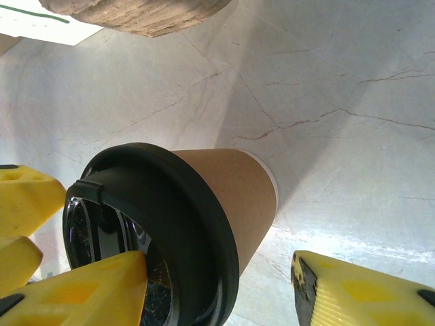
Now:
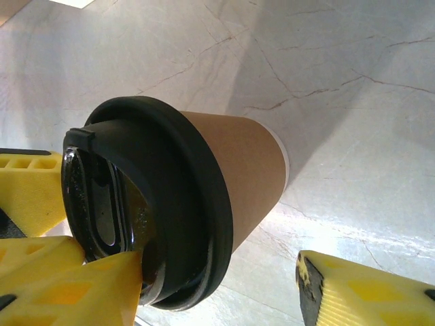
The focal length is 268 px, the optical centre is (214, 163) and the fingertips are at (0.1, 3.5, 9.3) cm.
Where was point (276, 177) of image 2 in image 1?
[268, 205]
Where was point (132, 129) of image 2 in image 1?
[137, 177]
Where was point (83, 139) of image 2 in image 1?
[91, 191]
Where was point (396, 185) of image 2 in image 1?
[377, 207]
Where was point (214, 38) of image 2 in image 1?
[202, 74]
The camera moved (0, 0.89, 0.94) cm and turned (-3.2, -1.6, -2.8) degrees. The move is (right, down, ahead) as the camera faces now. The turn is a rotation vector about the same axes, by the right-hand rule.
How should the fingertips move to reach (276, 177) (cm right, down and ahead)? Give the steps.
Same point in image 1: (268, 205)
Lens distortion: small
With the camera's turn undone = (268, 205) rotated by (3.2, 1.6, 2.8) degrees = (274, 193)
Shift in y = 193 - 177 = 16 px
Pixels from centre = 193 - 163 = 30 px
Depth = (focal length * move down - pixels from centre * move ahead) / shift = (268 * 0.89 - 30 * 0.94) / 16 = (238.52 - 28.2) / 16 = 210.32 / 16 = 13.1 cm
Right of the camera = (x - centre x) * depth / focal length = (276 - 214) * 13.1 / 268 = 3.0 cm
Down from the camera = (y - centre y) * depth / focal length = (177 - 163) * 13.1 / 268 = 0.7 cm
Offset = (right, down, depth) - fingertips = (3.0, 0.7, 13.1) - (0.1, 3.5, 9.3) = (2.9, -2.8, 3.8) cm
Would the fingertips close on that exact spot? no
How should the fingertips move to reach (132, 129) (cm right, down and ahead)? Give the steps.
Same point in image 1: (137, 177)
Lens distortion: small
With the camera's turn undone = (137, 177) rotated by (3.2, 1.6, 2.8) degrees = (145, 158)
Shift in y = 158 - 129 = 29 px
Pixels from centre = 158 - 163 = -5 px
Depth = (focal length * move down - pixels from centre * move ahead) / shift = (268 * 0.89 - (-5) * 0.94) / 29 = (238.52 - (-4.7)) / 29 = 243.22 / 29 = 8.4 cm
Right of the camera = (x - centre x) * depth / focal length = (132 - 214) * 8.4 / 268 = -2.6 cm
Down from the camera = (y - centre y) * depth / focal length = (129 - 163) * 8.4 / 268 = -1.1 cm
Offset = (right, down, depth) - fingertips = (-2.6, -1.1, 8.4) - (0.1, 3.5, 9.3) = (-2.7, -4.6, -0.9) cm
Would the fingertips close on that exact spot? no
